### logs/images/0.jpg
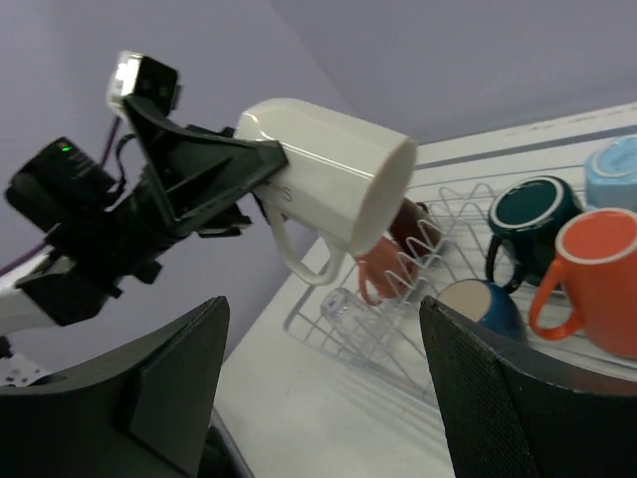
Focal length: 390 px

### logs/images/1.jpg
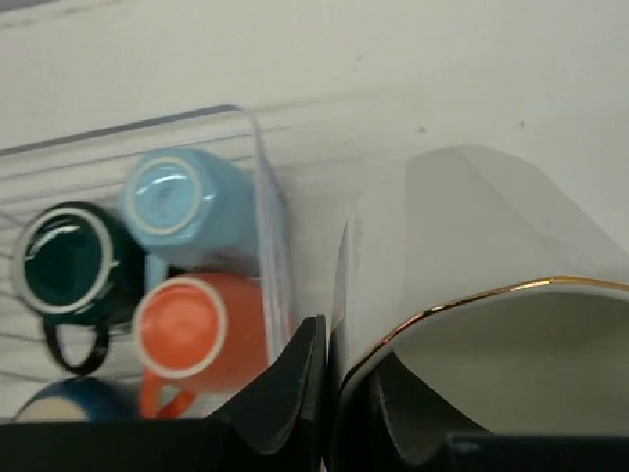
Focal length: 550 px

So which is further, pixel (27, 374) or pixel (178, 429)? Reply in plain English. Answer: Between pixel (27, 374) and pixel (178, 429), the one lying at greater depth is pixel (27, 374).
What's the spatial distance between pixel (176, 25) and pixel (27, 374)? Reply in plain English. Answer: The vector from pixel (176, 25) to pixel (27, 374) has a length of 13.4 inches.
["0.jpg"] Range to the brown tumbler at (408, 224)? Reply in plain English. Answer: The brown tumbler at (408, 224) is at a depth of 21.6 inches.
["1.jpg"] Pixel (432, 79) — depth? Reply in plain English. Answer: The camera sees pixel (432, 79) at a depth of 17.3 inches.
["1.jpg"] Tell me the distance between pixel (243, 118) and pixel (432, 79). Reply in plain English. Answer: Measured in 3D, the distance from pixel (243, 118) to pixel (432, 79) is 6.5 inches.
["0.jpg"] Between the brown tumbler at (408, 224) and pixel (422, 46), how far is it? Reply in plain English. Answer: From pixel (422, 46) to the brown tumbler at (408, 224) it is 15.0 inches.
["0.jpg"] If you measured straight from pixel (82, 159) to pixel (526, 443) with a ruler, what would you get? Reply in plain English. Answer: Pixel (526, 443) lies at a distance from pixel (82, 159) of about 13.4 inches.
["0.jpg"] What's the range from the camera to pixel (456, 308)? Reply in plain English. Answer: In camera coordinates, pixel (456, 308) has a depth of 14.9 inches.
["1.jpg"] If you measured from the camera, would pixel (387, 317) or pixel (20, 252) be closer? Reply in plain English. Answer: Checking pixel (387, 317) against pixel (20, 252), the one with less depth is pixel (387, 317).
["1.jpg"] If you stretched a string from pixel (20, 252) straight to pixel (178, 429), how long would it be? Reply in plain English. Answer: Pixel (178, 429) lies at a distance from pixel (20, 252) of about 15.2 inches.
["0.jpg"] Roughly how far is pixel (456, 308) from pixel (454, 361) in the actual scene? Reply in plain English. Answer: The real-world distance between pixel (456, 308) and pixel (454, 361) is approximately 11.2 inches.
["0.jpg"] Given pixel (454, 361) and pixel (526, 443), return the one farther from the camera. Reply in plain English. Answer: Given pixel (454, 361) and pixel (526, 443), the farther one from the lens is pixel (454, 361).
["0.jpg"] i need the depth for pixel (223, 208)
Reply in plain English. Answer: Pixel (223, 208) is at a depth of 9.6 inches.
